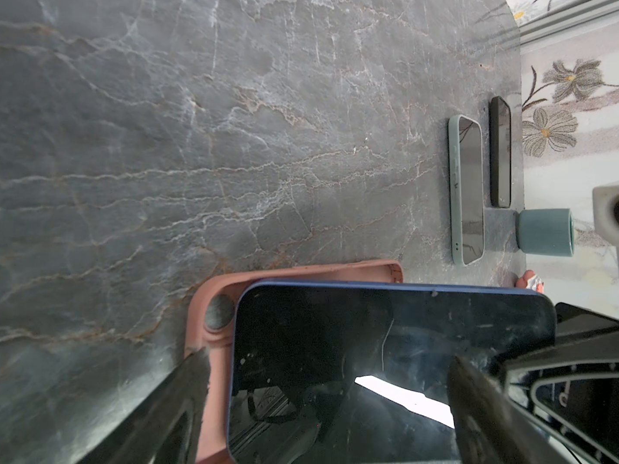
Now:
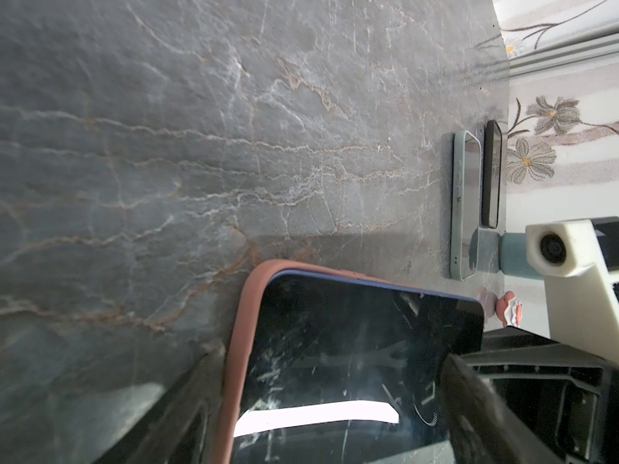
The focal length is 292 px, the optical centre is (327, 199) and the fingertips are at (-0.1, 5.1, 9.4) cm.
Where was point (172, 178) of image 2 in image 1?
[137, 213]
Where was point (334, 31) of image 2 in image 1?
[293, 48]
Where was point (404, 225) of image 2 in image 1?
[391, 220]
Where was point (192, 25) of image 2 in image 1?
[143, 77]
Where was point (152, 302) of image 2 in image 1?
[129, 319]
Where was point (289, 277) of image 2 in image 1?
[264, 288]
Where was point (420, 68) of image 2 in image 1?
[399, 61]
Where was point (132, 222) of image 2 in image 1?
[105, 256]
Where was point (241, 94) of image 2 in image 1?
[198, 128]
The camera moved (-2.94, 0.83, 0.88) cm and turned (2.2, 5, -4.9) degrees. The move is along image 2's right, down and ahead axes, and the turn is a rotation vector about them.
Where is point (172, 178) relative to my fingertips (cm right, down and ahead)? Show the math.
Match in image 1: (137, 213)
Lens distortion: small
With the camera's turn undone = (137, 213) rotated by (-2.2, -5, 4.9) degrees = (97, 207)
Disparity in x = 97 − 172 = -75 px
Pixels from centre = 97 − 327 = -230 px
Depth = (focal length × move right − pixels from centre × move ahead) ÷ disparity = (292 × (-2.94) − (-230) × 0.88) ÷ (-75) = (-858.48 − (-202.4)) ÷ (-75) = -656.08 ÷ (-75) = 8.7 cm
Right of the camera = (x − centre x) × depth ÷ focal length = (172 − 327) × 8.7 ÷ 292 = -4.6 cm
Down from the camera = (y − centre y) × depth ÷ focal length = (178 − 199) × 8.7 ÷ 292 = -0.6 cm
From the fingertips = (right, down, depth) − fingertips = (-4.6, -0.6, 8.7) − (-0.1, 5.1, 9.4) = (-4.5, -5.7, -0.7) cm
Between the fingers? no
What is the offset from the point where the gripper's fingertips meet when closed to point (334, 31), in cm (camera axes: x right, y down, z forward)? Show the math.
Match in image 1: (293, 48)
Lens distortion: small
With the camera's turn undone = (293, 48) rotated by (-2.2, -5, 4.9) degrees = (280, 57)
Disparity in x = 280 − 334 = -54 px
Pixels from centre = 280 − 327 = -47 px
Depth = (focal length × move right − pixels from centre × move ahead) ÷ disparity = (292 × (-2.94) − (-47) × 0.88) ÷ (-54) = (-858.48 − (-41.36)) ÷ (-54) = -817.12 ÷ (-54) = 15.1 cm
Right of the camera ≈ 0.4 cm
Down from the camera ≈ -8.1 cm
From the fingertips = (right, down, depth) − fingertips = (0.4, -8.1, 15.1) − (-0.1, 5.1, 9.4) = (0.5, -13.2, 5.7) cm
Between the fingers? no
